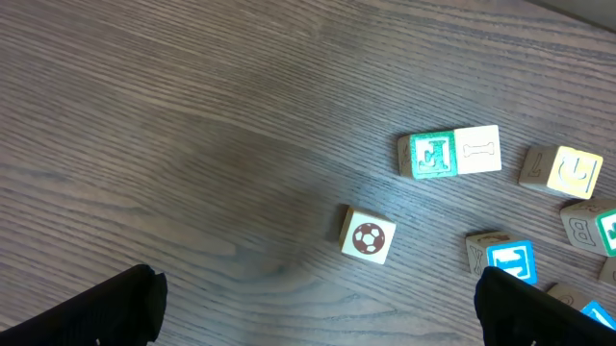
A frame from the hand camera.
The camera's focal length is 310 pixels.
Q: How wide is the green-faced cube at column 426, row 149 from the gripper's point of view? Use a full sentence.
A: From the image, the width of the green-faced cube at column 426, row 149 is estimated at 3.9 cm.
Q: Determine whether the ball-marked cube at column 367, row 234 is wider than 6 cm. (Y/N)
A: N.
